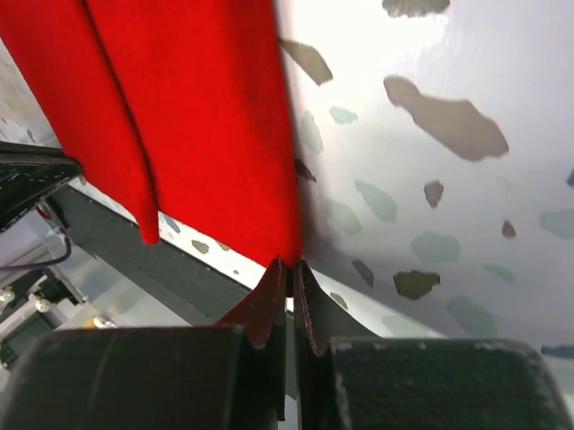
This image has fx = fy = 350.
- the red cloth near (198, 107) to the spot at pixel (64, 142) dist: 6.9 in
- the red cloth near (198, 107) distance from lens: 5.0 in
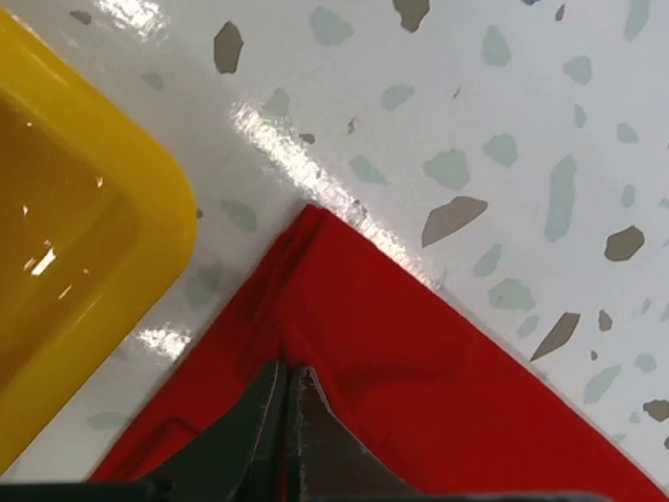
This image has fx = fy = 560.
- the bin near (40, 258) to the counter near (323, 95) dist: 3.8 in
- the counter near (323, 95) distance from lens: 6.8 in
